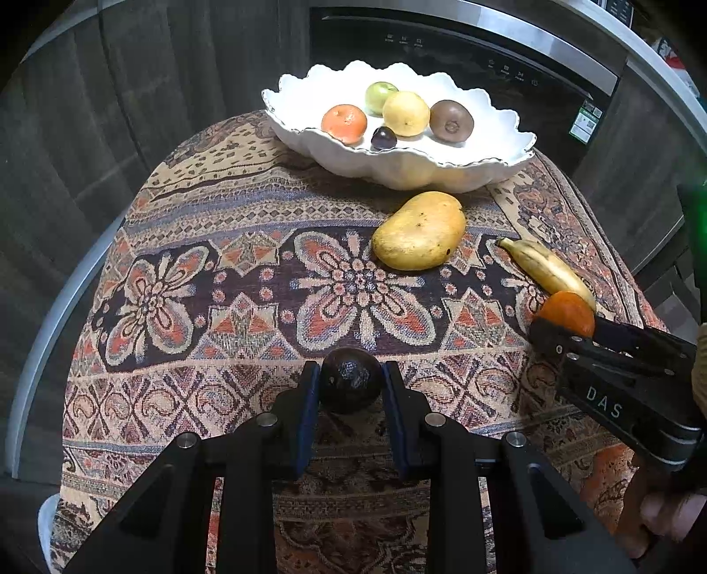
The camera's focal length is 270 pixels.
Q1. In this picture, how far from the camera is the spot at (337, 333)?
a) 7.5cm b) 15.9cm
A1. b

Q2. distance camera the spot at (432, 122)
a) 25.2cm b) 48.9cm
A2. a

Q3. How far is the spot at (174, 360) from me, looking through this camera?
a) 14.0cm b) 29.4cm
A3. a

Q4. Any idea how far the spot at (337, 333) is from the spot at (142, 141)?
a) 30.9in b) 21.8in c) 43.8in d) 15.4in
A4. d

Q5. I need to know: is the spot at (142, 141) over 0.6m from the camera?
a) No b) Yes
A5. a

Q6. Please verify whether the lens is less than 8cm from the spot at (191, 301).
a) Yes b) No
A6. b

